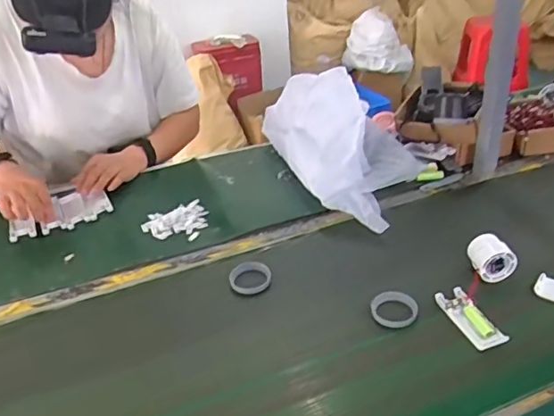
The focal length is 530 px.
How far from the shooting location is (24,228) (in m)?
0.921

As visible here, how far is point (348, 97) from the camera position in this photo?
978 millimetres

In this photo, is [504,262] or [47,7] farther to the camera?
[47,7]

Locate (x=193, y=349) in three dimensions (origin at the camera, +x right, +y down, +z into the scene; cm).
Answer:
(-11.2, 19.0, 72.5)

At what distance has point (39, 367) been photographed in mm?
706

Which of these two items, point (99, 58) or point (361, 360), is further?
point (99, 58)

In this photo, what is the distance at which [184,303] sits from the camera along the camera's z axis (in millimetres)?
770

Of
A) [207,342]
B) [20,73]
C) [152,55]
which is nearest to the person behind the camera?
[207,342]

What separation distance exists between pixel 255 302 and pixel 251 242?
122 mm

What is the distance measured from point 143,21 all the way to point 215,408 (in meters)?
0.779

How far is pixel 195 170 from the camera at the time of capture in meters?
1.089

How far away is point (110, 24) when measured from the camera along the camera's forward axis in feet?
3.503

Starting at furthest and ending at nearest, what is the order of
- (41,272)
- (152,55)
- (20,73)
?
1. (152,55)
2. (20,73)
3. (41,272)

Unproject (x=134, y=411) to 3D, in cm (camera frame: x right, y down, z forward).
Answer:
(-17.9, 25.6, 68.3)

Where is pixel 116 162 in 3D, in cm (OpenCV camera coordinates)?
(-30.2, -8.7, 102.3)

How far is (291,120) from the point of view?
106.7 centimetres

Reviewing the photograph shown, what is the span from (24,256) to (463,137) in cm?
79.0

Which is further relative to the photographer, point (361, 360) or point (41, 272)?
point (41, 272)

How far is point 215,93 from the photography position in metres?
2.603

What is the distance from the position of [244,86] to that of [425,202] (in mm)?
2054

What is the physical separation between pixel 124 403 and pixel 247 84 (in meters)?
2.324

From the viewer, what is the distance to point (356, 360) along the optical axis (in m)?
0.662

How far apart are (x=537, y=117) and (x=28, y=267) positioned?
100.6 cm
